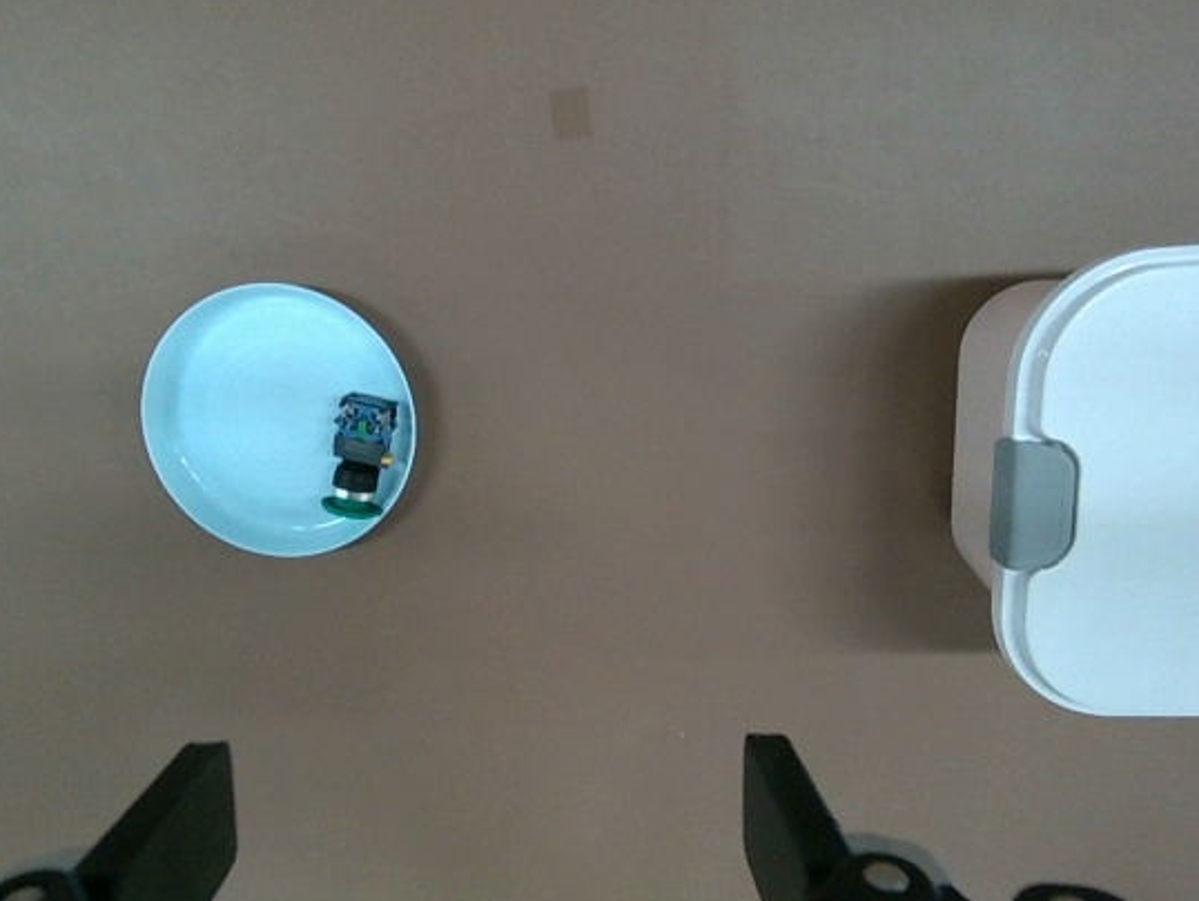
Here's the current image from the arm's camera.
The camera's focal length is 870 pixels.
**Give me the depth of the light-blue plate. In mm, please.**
577

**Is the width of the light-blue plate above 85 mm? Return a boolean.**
True

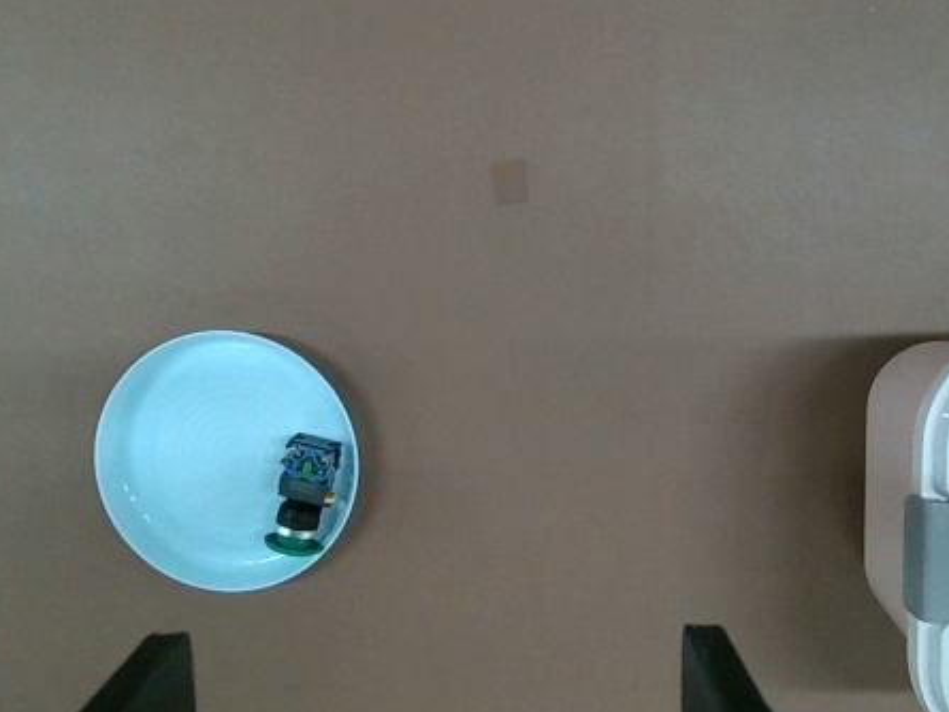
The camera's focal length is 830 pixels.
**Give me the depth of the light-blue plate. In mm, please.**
584

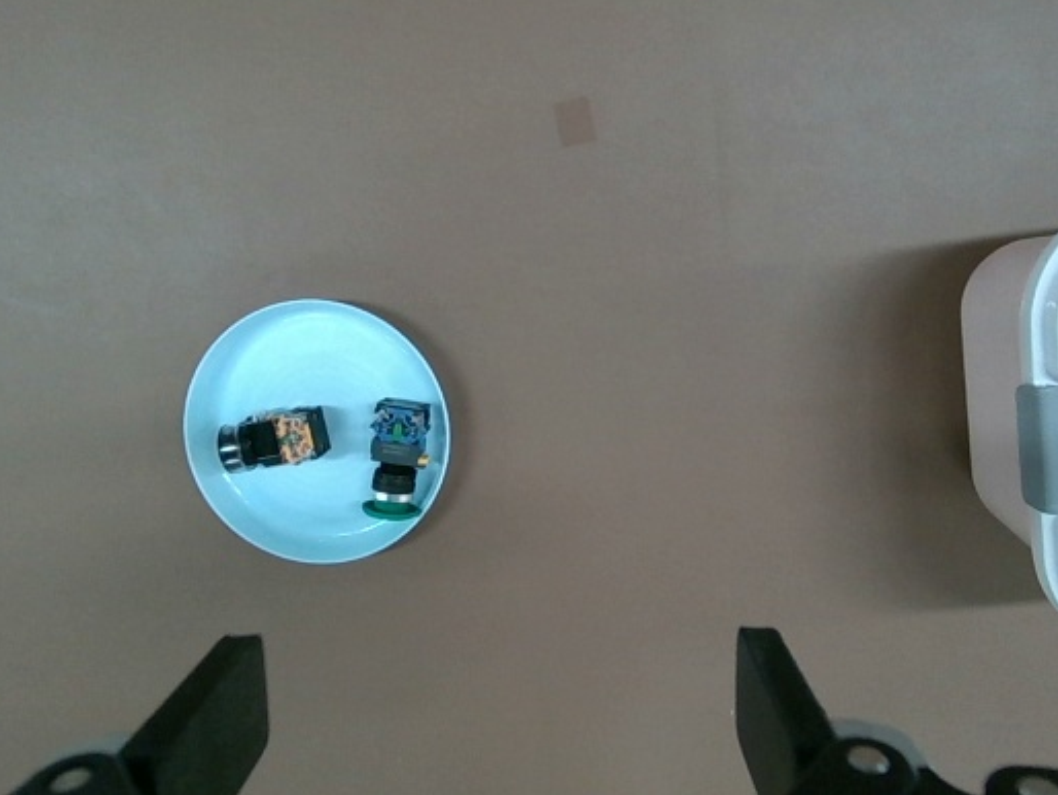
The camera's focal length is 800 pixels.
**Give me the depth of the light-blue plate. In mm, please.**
555

